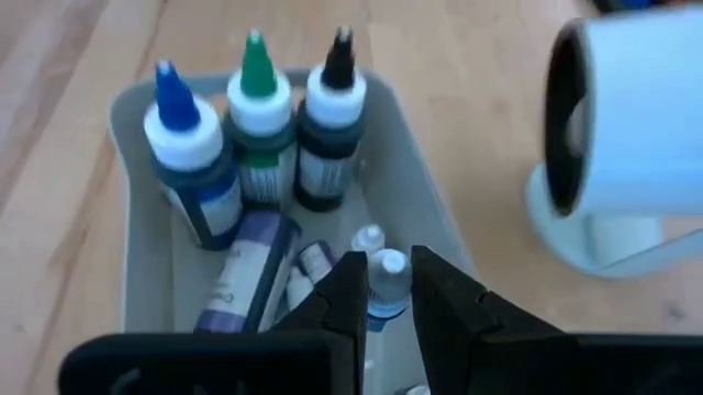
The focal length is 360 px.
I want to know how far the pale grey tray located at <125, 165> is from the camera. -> 6.3 inches
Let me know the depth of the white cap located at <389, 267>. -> 3.8 inches
